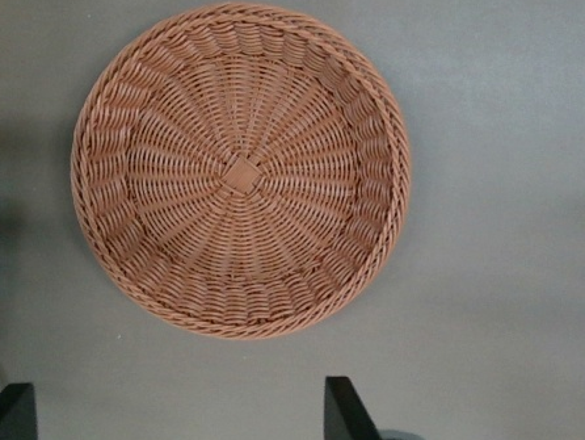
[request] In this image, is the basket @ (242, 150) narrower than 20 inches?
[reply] Yes.
